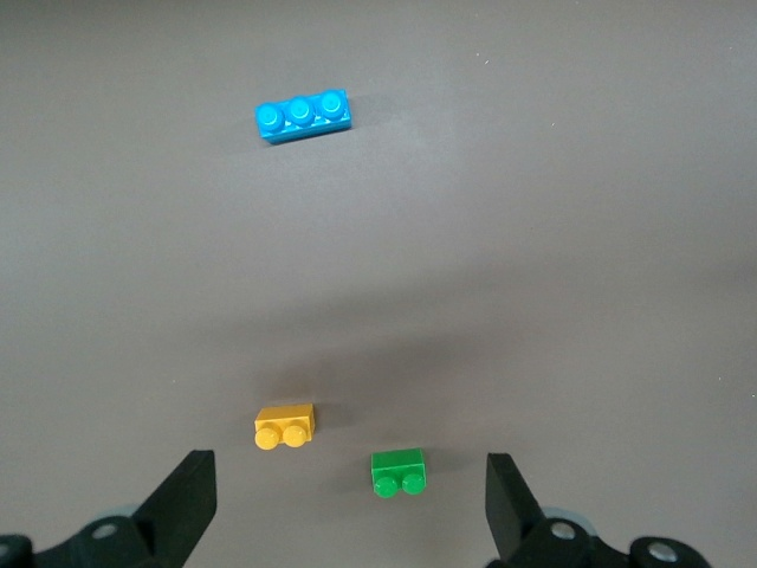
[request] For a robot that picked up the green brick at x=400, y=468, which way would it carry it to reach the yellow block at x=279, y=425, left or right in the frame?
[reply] left
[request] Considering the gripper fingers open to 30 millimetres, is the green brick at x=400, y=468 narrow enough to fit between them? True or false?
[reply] false
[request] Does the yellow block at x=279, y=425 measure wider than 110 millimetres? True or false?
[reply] false
